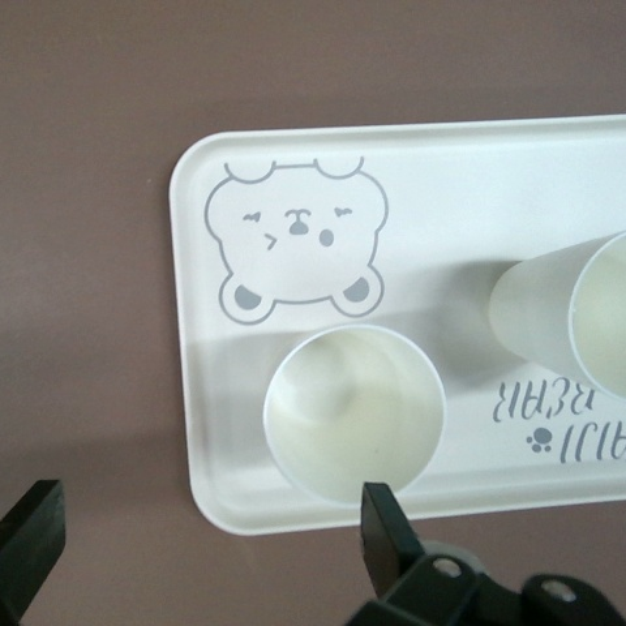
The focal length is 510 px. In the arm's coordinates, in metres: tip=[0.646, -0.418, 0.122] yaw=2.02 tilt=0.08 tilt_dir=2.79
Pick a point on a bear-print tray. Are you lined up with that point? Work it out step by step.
Bear-print tray: at (308, 231)
Going straight down, the gripper lands at: (213, 423)
Gap right in the picture ≈ 0.055 m
Gap up in the picture ≈ 0.107 m
Picture right, in the arm's axes = (cos(yaw), sin(yaw)) = (cos(2.02), sin(2.02)) = (-0.434, 0.901)
Picture up, in the arm's axes = (-sin(yaw), cos(yaw)) = (-0.901, -0.434)
Move = gap right × picture right + gap up × picture up = 0.055 × (-0.434, 0.901) + 0.107 × (-0.901, -0.434) = (-0.120, 0.003) m
Goal = tip + move = (0.646, -0.418) + (-0.120, 0.003) = (0.526, -0.415) m
Distance to move = √((-0.120)² + 0.003²) = 0.120 m
Lined up (within 0.02 m)? 0.120 ≥ 0.02, so no
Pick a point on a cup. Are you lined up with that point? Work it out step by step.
Cup: at (597, 287)
Going straight down, the gripper lands at: (213, 423)
Gap right in the picture ≈ 0.219 m
Gap up in the picture ≈ 0.071 m
Picture right, in the arm's axes = (cos(yaw), sin(yaw)) = (cos(2.02), sin(2.02)) = (-0.434, 0.901)
Picture up, in the arm's axes = (-sin(yaw), cos(yaw)) = (-0.901, -0.434)
Move = gap right × picture right + gap up × picture up = 0.219 × (-0.434, 0.901) + 0.071 × (-0.901, -0.434) = (-0.159, 0.167) m
Goal = tip + move = (0.646, -0.418) + (-0.159, 0.167) = (0.487, -0.251) m
Distance to move = √((-0.159)² + 0.167²) = 0.231 m
Lined up (within 0.02 m)? 0.231 ≥ 0.02, so no
